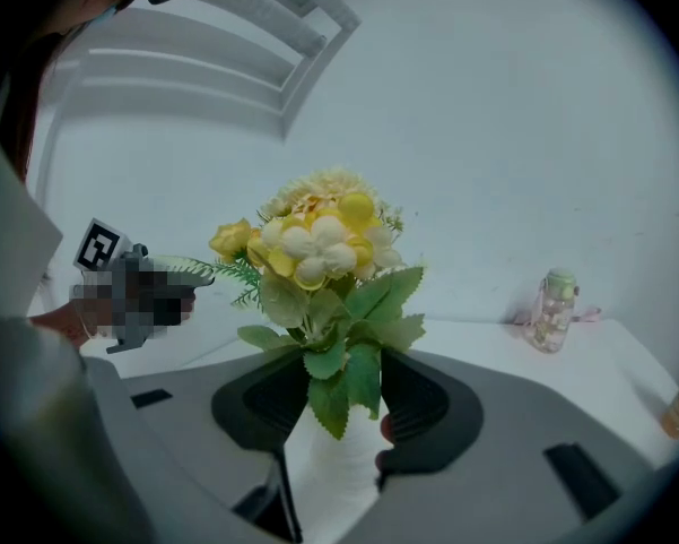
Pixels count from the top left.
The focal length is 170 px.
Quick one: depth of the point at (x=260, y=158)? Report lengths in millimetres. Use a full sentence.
The distance from the camera to the point at (x=260, y=158) is 620 mm.
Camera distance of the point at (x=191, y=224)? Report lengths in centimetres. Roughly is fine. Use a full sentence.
Looking through the camera, the point at (x=191, y=224) is about 44 cm away.
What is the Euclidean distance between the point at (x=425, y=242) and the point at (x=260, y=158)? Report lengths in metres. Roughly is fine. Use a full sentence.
The point at (x=425, y=242) and the point at (x=260, y=158) sit about 0.74 m from each other.
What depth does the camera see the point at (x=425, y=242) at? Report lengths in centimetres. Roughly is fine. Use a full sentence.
Measured from the camera, the point at (x=425, y=242) is 47 cm away.
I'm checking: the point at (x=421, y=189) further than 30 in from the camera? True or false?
false
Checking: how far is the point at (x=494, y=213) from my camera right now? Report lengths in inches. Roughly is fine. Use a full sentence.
The point at (x=494, y=213) sits 13 in from the camera.
